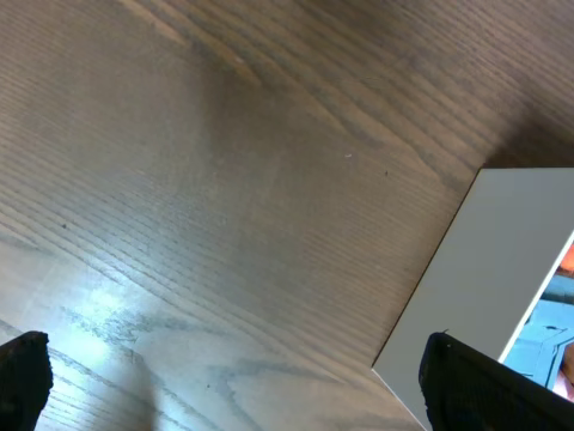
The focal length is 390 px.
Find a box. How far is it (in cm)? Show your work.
Pixel: (529, 207)
Edge pixels: (391, 389), (569, 169)
Size in the image = √((569 − 391)² + (389 − 169)²) = 283 px
Real size ≈ 18.9 cm
Distance from the camera = focal length × real size ÷ size in the image = 390 × 18.9 ÷ 283 = 26.0 cm
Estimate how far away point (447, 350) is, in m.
0.087
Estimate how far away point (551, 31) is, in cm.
30.1
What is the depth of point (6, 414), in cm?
8.3
